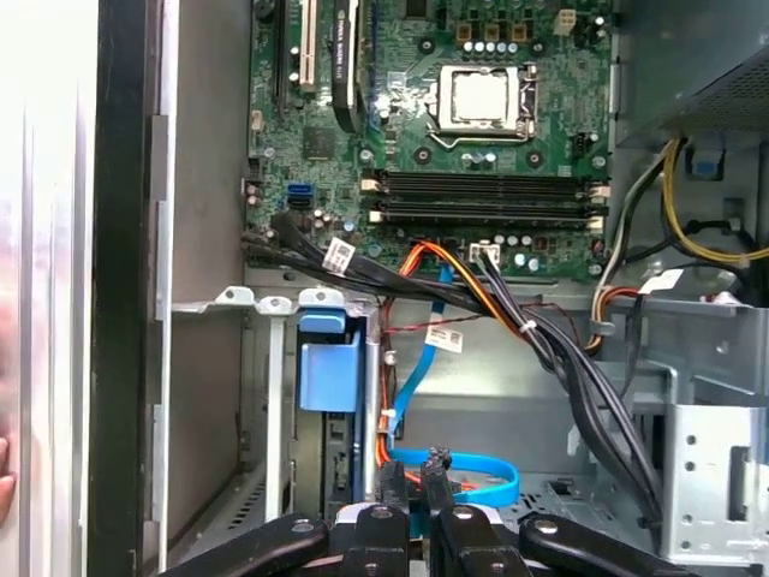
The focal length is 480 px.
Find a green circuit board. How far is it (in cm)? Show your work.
Pixel: (297, 141)
Edge pixels: (249, 133), (608, 140)
Size in the image = sqrt((608 - 249)^2 + (140 - 133)^2) = 359 px
Actual size ≈ 24.4 cm
Distance = focal length * actual size / size in the image = 480 * 24.4 / 359 = 32.6 cm
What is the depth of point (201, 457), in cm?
26.2
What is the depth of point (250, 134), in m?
0.33
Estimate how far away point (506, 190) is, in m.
0.32
